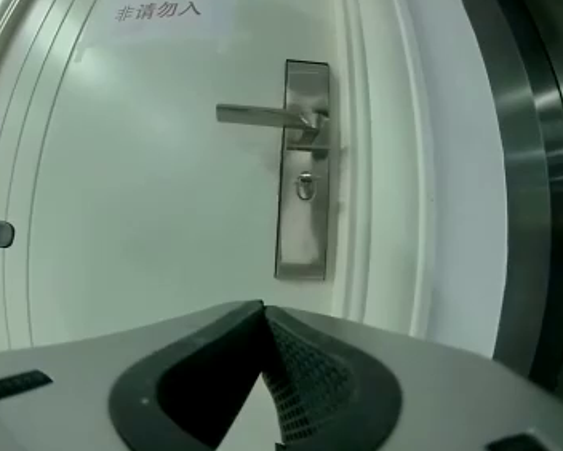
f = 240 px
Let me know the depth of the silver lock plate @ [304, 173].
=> I'd estimate 0.333 metres.
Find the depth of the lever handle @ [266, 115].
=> Close to 0.269 metres.
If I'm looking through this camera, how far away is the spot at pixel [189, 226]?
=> 0.332 metres from the camera.
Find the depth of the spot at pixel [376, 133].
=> Somewhere near 0.309 metres.
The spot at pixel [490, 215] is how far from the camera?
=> It's roughly 0.333 metres from the lens.
